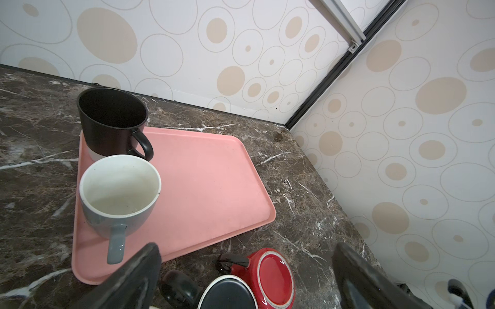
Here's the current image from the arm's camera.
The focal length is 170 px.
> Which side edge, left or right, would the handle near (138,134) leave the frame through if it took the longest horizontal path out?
right
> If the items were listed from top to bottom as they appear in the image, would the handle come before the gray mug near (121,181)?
yes
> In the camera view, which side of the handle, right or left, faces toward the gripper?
right
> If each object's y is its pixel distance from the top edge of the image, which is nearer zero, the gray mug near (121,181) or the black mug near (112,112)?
the black mug
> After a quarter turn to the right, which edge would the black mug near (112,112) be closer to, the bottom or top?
top
